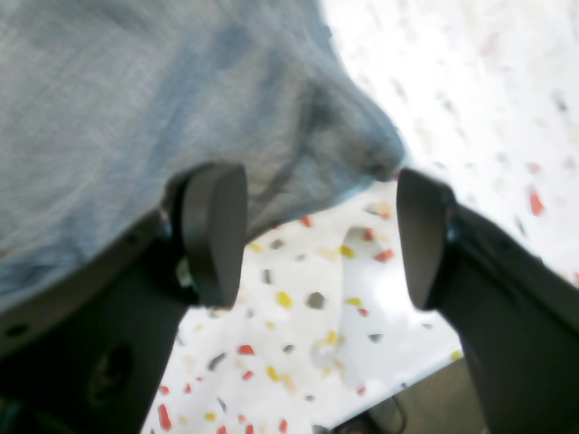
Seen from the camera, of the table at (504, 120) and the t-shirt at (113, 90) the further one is the t-shirt.
